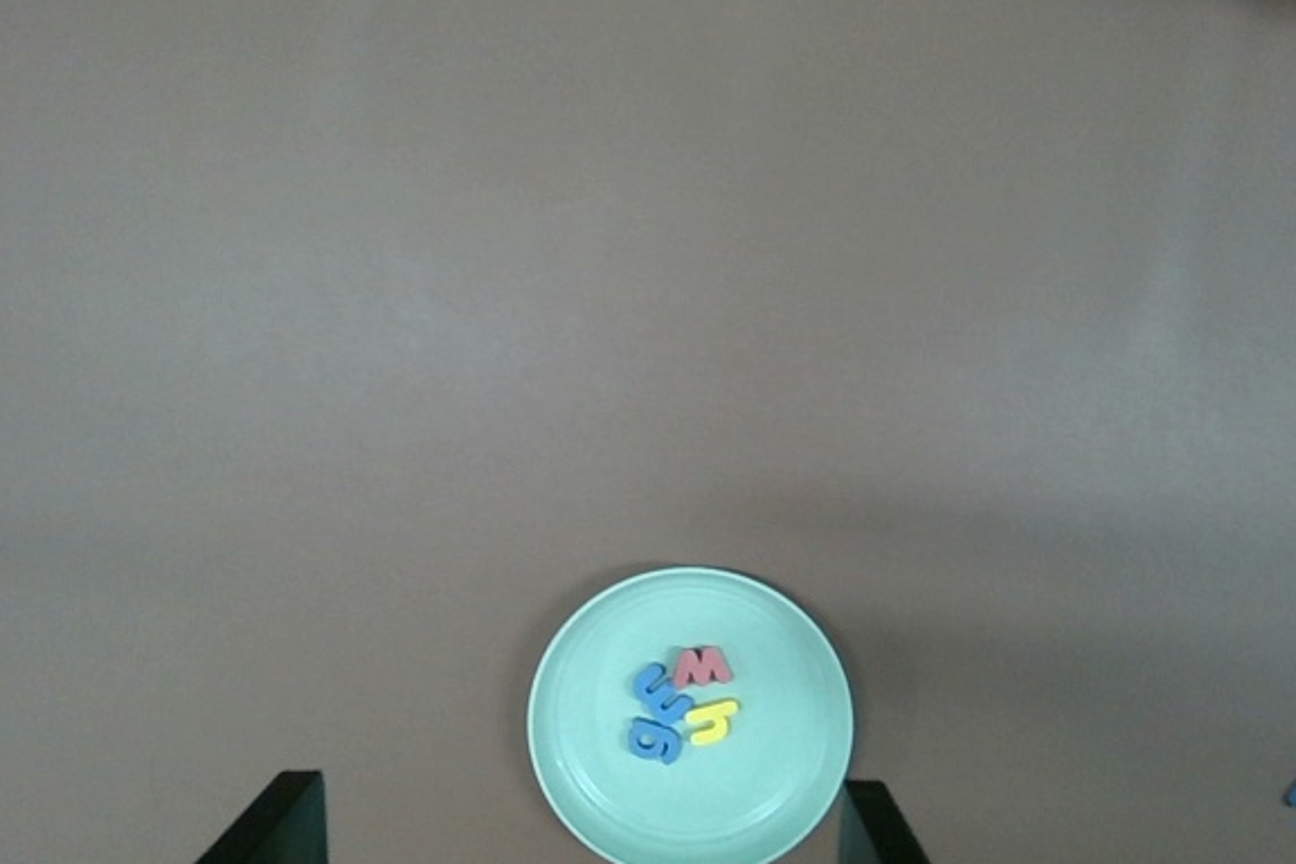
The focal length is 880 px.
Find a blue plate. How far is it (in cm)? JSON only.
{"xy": [709, 815], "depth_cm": 55.9}
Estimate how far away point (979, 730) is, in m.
0.559
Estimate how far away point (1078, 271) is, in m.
0.534
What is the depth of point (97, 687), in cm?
56.7
